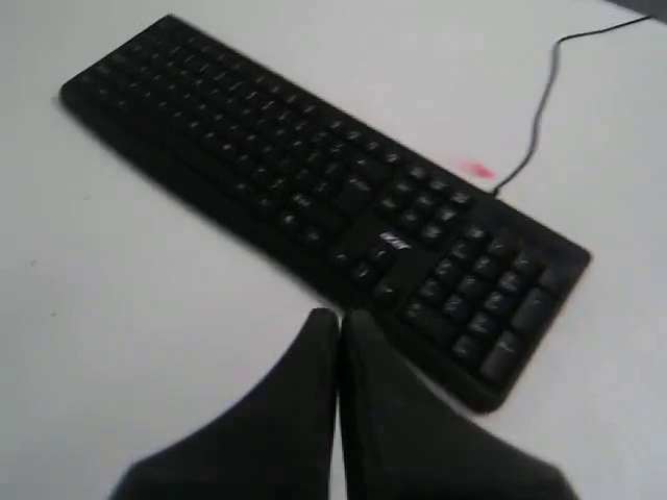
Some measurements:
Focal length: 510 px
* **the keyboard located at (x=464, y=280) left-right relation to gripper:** right
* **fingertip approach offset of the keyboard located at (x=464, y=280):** 21 centimeters
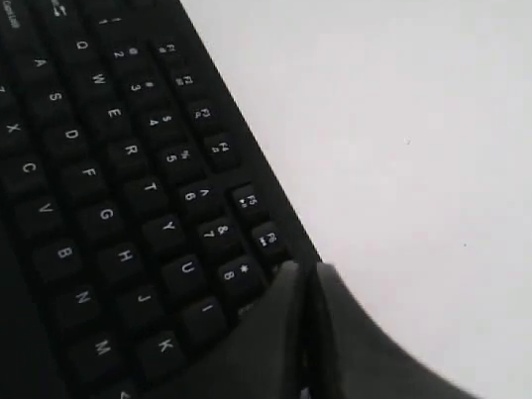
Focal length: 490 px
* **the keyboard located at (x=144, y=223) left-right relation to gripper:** left
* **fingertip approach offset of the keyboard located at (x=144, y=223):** 8 centimeters
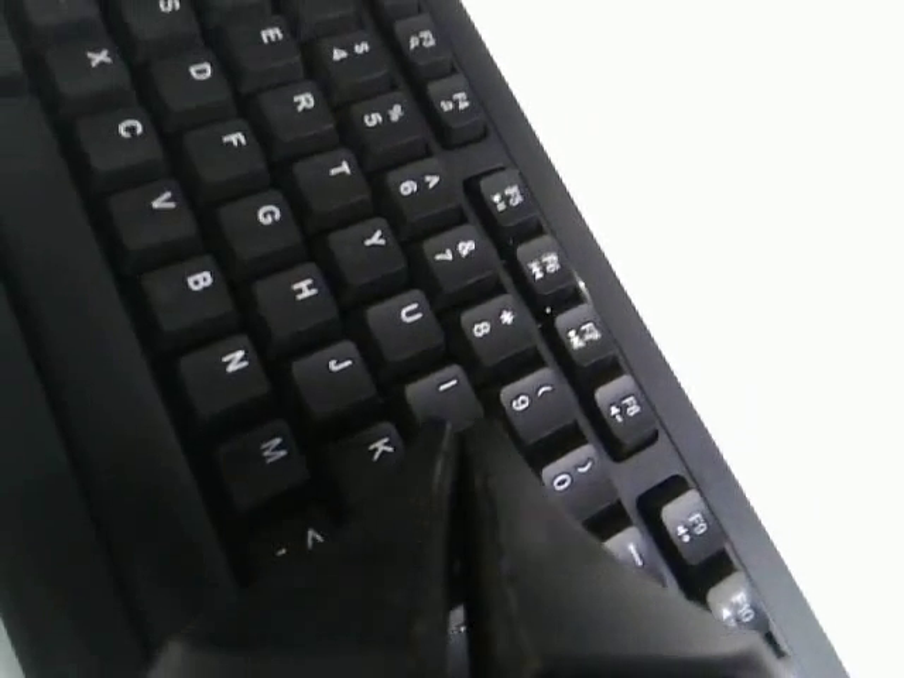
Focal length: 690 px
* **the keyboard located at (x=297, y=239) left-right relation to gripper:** left
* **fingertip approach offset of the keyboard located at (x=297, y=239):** 5 centimeters
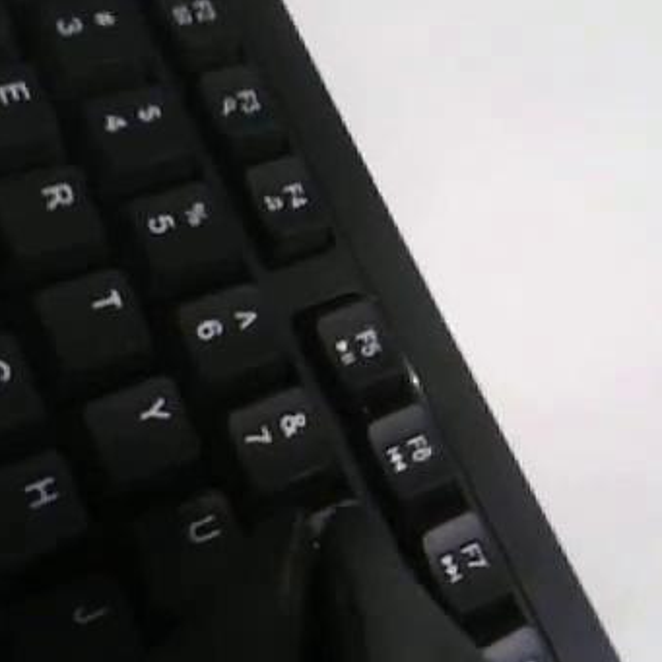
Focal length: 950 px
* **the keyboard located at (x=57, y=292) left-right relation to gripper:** left
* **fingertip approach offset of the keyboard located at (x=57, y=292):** 4 centimeters
